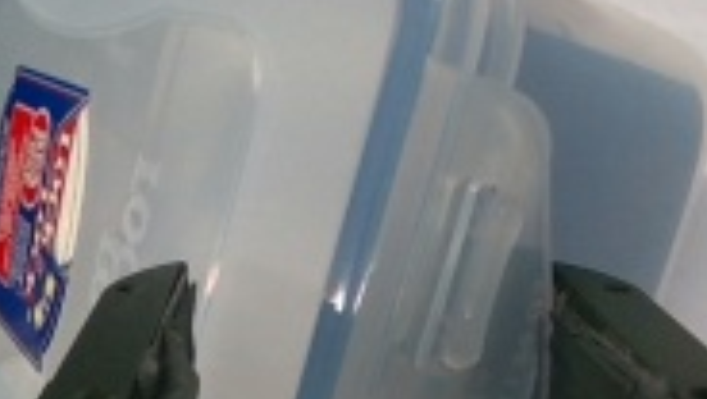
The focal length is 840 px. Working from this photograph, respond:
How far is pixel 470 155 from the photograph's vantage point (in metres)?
0.081

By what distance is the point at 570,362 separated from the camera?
0.087 meters

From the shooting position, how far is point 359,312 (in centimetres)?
7.8

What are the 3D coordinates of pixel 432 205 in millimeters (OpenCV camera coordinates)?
(7, 1, 80)

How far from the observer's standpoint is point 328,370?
7.9cm

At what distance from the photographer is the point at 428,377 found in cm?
8.4

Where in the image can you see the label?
(36, 209)

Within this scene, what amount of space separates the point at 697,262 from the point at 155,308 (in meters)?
0.108

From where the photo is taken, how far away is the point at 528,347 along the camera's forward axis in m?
0.095

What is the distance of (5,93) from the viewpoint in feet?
0.714

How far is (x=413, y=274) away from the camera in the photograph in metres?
0.080

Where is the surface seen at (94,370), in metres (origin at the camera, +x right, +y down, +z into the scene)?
(-0.023, 0.015, 0.072)
